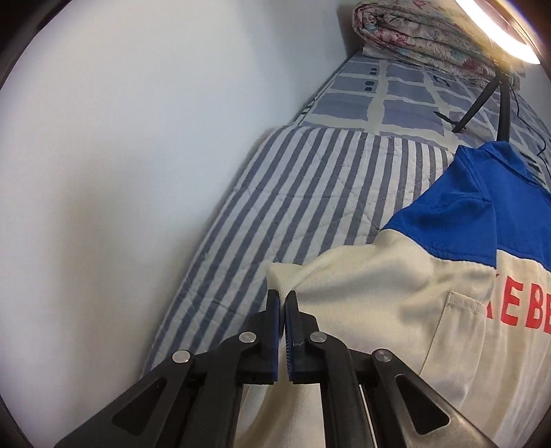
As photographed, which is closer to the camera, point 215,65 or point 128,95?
point 128,95

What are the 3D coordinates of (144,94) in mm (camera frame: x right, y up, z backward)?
(-137, 154, -161)

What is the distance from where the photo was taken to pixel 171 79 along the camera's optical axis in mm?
178

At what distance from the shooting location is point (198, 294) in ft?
0.784

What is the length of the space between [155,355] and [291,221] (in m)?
0.240

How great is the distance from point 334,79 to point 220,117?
42.9 centimetres

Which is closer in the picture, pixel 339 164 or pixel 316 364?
pixel 316 364

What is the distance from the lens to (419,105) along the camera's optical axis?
1.074 ft

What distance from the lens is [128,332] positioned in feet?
0.746

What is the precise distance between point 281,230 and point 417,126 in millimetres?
326

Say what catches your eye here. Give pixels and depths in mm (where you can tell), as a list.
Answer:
- ring light (499, 34)
- jacket (395, 293): 134 mm
- tripod (482, 103)
- rolled floral blanket (413, 31)

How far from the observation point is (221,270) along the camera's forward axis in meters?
0.244

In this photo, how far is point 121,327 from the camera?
21.6cm

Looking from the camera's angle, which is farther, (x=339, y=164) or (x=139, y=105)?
(x=339, y=164)

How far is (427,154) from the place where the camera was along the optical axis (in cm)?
23.6

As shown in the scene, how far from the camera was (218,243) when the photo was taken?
0.267 meters

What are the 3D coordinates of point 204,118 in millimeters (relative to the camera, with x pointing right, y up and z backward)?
(-92, 161, -247)

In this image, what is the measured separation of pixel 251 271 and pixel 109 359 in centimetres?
24.6
